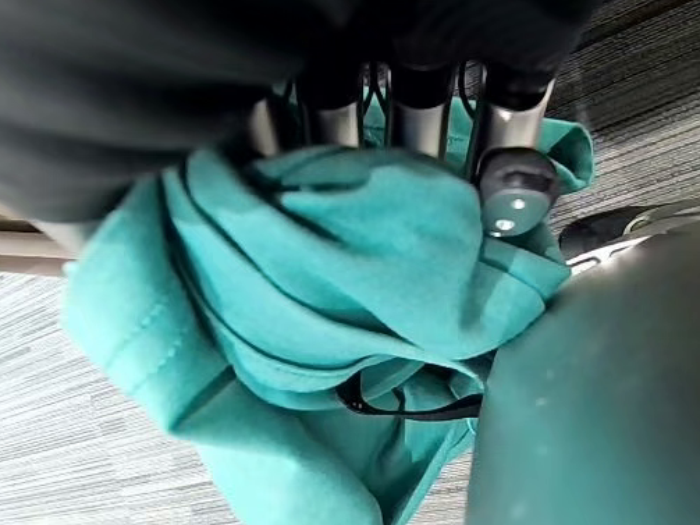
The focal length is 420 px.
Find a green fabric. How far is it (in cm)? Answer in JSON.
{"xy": [231, 294], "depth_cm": 8.6}
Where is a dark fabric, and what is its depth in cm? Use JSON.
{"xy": [102, 64], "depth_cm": 5.0}
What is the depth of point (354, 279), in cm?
8.0
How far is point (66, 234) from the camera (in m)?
0.08
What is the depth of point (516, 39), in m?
0.07
